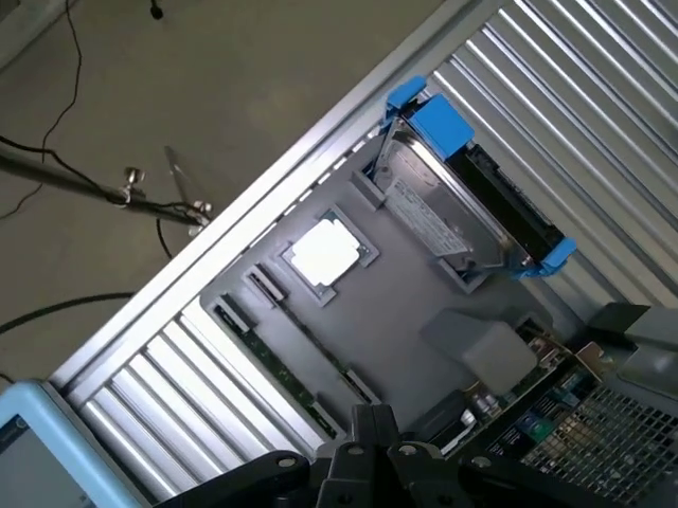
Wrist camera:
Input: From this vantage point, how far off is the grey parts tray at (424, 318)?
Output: Somewhere near 342 mm.
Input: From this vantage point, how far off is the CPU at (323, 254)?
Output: Somewhere near 331 mm.
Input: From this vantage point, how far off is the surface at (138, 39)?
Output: Somewhere near 1236 mm.
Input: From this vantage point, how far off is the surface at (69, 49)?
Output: Somewhere near 1234 mm.
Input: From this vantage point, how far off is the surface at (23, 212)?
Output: Somewhere near 1223 mm.
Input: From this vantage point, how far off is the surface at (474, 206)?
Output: Somewhere near 200 mm.
